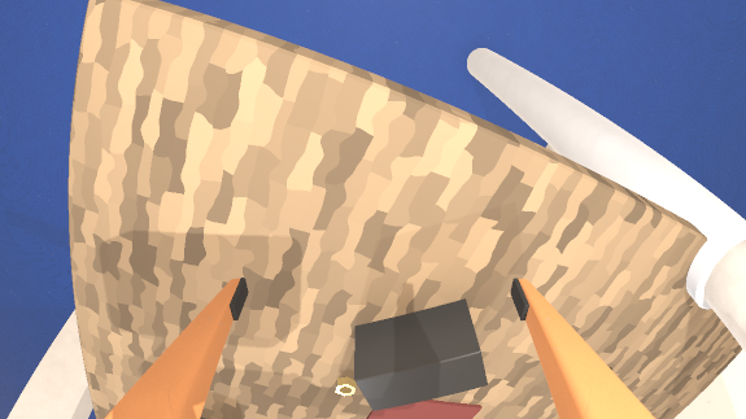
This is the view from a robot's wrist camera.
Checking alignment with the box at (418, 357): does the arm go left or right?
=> Right
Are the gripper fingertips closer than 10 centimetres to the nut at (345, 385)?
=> No
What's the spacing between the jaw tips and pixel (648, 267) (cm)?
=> 27.5 centimetres
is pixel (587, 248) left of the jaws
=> No
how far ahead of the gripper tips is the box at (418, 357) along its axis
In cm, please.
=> 8.0 centimetres
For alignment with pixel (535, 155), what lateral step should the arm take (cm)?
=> Right: 9.5 centimetres
